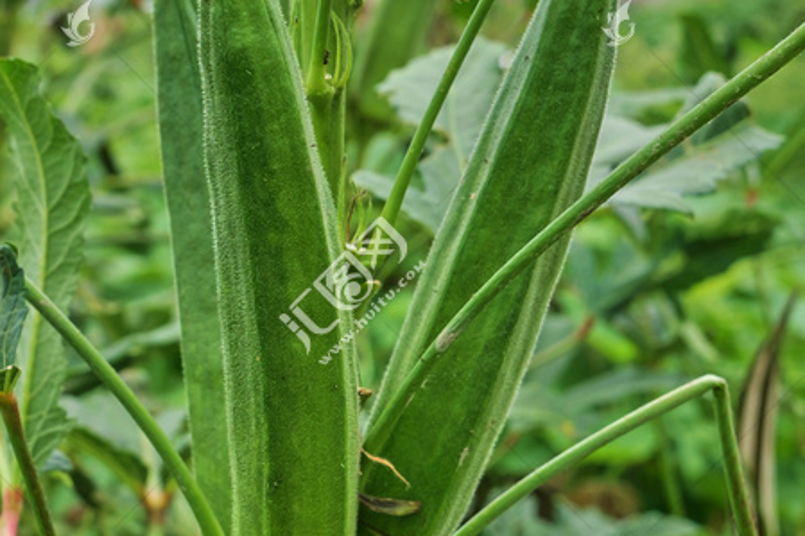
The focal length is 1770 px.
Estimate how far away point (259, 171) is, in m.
0.309
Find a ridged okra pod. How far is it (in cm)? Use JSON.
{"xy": [266, 294], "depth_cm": 31.3}
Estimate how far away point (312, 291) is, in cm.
31.2
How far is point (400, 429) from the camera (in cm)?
33.8
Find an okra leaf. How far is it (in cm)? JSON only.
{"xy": [40, 232], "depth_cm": 38.6}
